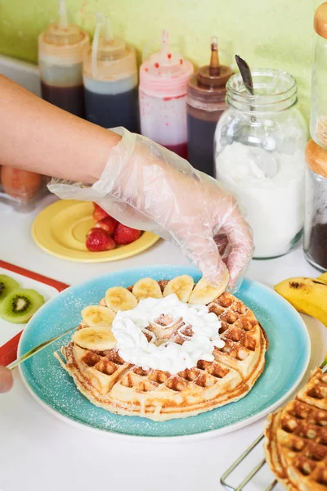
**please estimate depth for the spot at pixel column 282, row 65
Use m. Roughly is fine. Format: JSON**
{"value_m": 1.2}

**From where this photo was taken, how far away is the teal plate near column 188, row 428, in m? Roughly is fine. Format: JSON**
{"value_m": 1.0}

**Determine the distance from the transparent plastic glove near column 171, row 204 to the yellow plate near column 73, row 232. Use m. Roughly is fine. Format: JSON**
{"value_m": 0.2}

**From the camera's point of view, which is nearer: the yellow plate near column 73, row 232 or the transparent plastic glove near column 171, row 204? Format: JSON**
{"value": "transparent plastic glove"}

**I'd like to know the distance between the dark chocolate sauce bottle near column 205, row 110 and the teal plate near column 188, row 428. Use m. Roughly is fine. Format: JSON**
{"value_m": 0.4}

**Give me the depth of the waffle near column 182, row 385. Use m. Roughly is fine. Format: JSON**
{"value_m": 1.0}

